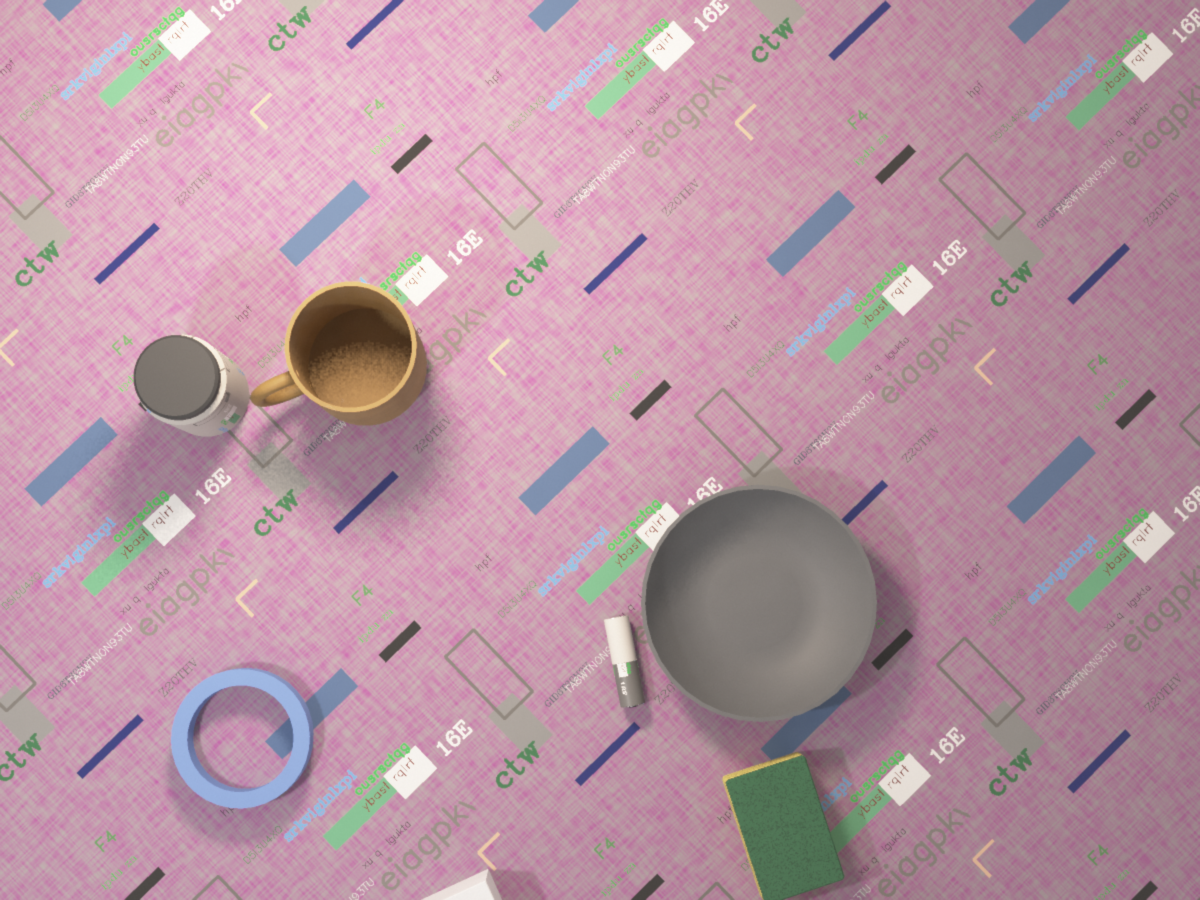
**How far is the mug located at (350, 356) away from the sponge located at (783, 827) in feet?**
About 1.5 feet.

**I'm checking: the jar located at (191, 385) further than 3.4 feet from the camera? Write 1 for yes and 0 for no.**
1

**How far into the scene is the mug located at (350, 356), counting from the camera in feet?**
About 4.8 feet.

